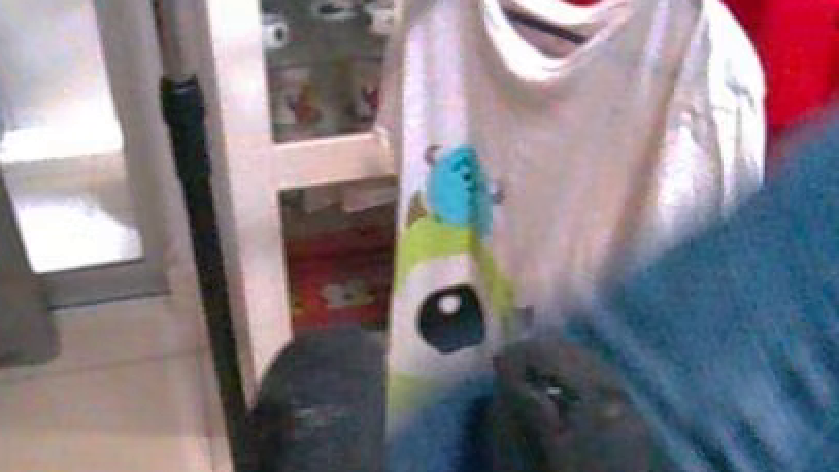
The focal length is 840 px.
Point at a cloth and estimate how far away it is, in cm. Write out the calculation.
Location: (559, 159)
Opposite edges: (400, 165), (760, 152)
Span in pixels = √((760 - 400)² + (165 - 152)²) = 360 px
Actual span ≈ 29.3 cm
Distance from the camera = focal length · actual span / span in pixels = 840 · 29.3 / 360 = 68.4 cm
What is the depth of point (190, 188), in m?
0.621
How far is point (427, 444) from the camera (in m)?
0.095
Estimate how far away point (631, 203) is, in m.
0.650
